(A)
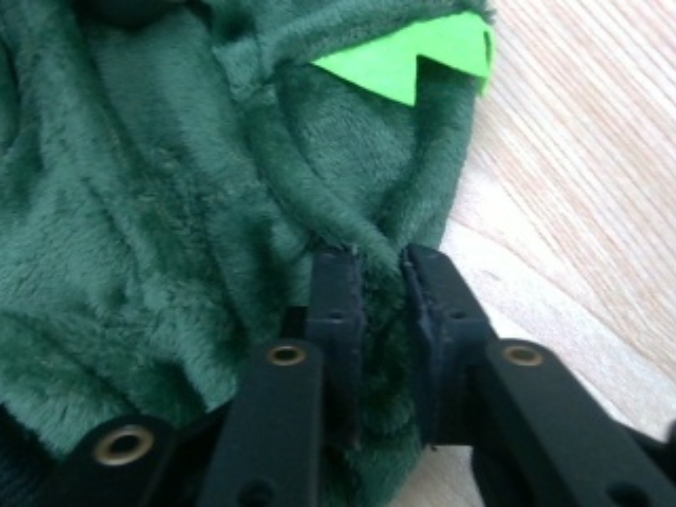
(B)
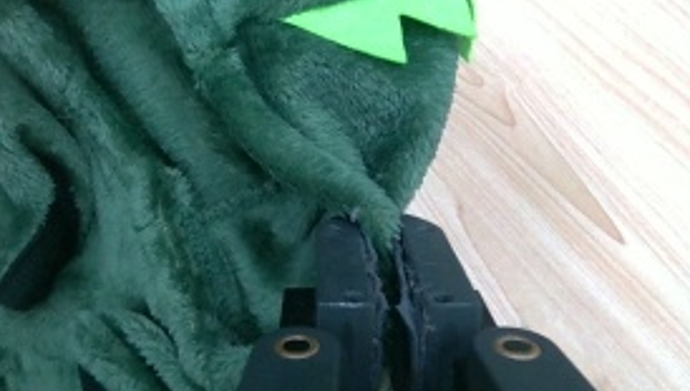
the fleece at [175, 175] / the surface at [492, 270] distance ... 5.8 in
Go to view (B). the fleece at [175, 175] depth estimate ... 5.2 in
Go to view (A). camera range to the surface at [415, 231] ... 3.6 in
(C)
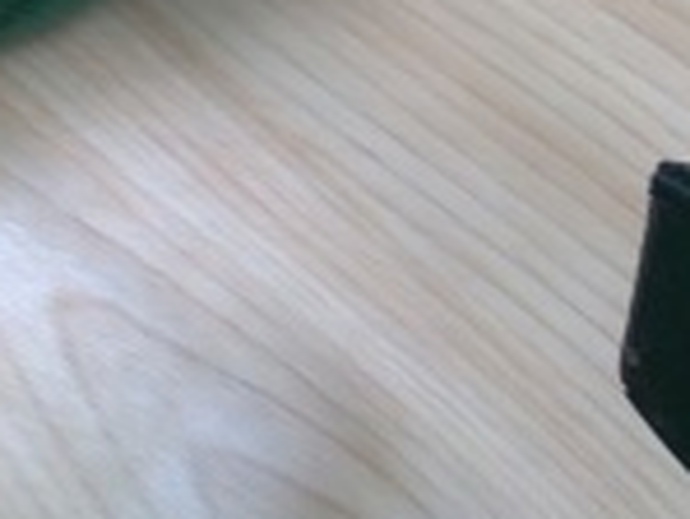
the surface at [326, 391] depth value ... 5.8 in
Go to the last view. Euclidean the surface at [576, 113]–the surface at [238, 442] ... 3.1 in
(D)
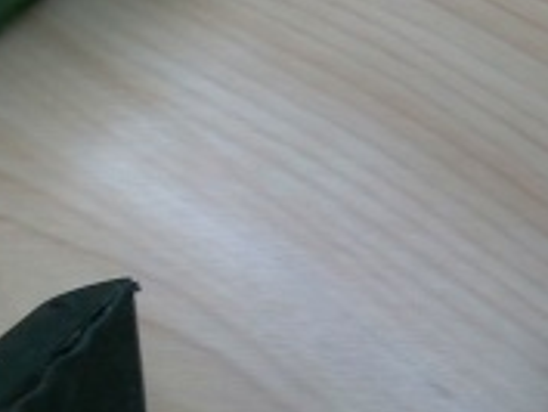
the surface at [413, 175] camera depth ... 5.5 in
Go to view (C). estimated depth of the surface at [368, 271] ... 6.1 in
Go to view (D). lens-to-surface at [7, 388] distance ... 2.6 in
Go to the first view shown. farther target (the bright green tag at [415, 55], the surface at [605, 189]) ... the surface at [605, 189]
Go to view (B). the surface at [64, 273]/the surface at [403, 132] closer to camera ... the surface at [403, 132]
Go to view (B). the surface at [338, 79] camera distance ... 3.7 in
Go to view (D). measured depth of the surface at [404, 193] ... 5.4 in
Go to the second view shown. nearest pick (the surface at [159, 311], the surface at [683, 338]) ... the surface at [159, 311]
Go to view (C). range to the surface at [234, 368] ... 5.7 in
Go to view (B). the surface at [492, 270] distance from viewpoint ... 9.1 in
